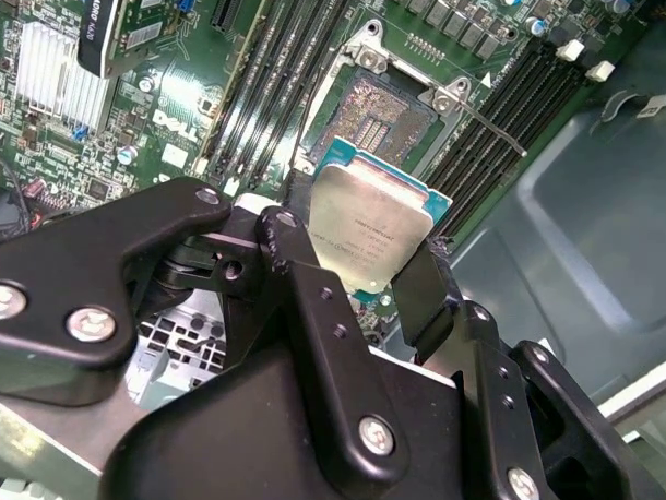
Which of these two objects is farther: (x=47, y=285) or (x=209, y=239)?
(x=209, y=239)

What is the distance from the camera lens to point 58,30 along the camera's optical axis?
217mm

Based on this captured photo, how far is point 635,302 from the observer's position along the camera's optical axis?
0.533 feet

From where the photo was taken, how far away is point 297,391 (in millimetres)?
70

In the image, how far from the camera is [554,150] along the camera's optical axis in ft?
0.806

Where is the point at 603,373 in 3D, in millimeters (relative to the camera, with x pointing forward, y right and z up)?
(156, 99, -45)

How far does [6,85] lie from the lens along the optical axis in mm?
234

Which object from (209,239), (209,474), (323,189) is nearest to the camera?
(209,474)

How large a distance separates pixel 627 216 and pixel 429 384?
149 mm

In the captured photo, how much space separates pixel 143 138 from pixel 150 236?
0.196 meters

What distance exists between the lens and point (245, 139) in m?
0.246

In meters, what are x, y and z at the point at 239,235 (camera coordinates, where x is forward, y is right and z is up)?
(0.105, -0.023, 0.004)

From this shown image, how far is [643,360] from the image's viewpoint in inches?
5.65

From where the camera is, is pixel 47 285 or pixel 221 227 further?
pixel 221 227

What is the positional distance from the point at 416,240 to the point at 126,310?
0.339ft

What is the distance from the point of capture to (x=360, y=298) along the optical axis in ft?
0.539

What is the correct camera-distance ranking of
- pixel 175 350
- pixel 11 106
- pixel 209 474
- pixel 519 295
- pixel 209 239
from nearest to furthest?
pixel 209 474
pixel 209 239
pixel 519 295
pixel 11 106
pixel 175 350

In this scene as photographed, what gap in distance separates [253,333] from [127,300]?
0.110 ft

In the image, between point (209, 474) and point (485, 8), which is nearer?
point (209, 474)

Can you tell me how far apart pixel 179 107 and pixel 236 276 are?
0.171 metres

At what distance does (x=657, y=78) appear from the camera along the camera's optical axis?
198mm

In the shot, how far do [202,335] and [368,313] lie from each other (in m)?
0.133

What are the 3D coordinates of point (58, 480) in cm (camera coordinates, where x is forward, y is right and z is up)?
(5.6, -3.6, -3.1)
